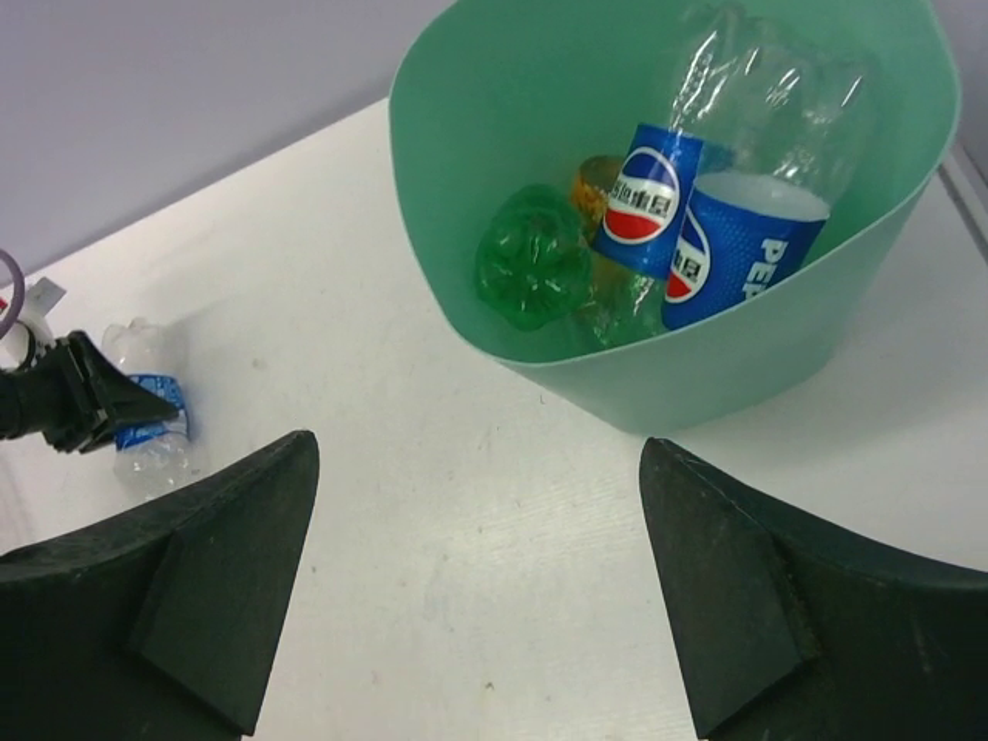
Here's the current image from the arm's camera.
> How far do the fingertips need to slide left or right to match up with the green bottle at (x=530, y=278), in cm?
For the green bottle at (x=530, y=278): 2.2 centimetres right.
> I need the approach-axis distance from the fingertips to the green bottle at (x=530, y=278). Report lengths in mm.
The green bottle at (x=530, y=278): 145 millimetres.
